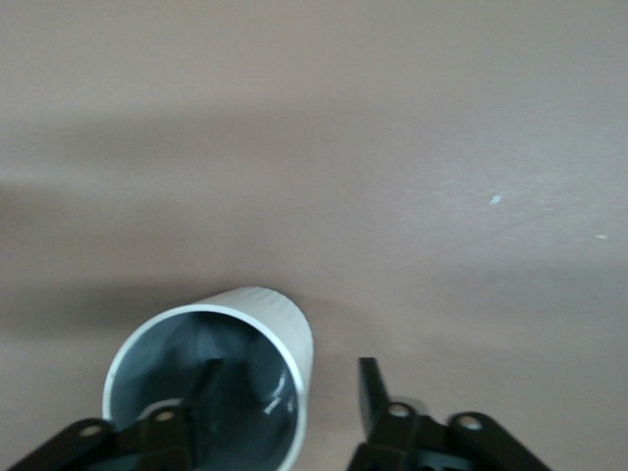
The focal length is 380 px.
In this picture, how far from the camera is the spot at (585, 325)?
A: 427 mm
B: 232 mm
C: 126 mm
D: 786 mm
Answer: B
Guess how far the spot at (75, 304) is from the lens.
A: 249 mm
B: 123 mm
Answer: A
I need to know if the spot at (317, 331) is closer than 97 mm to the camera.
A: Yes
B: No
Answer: B
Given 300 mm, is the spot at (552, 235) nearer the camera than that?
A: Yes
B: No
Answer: A
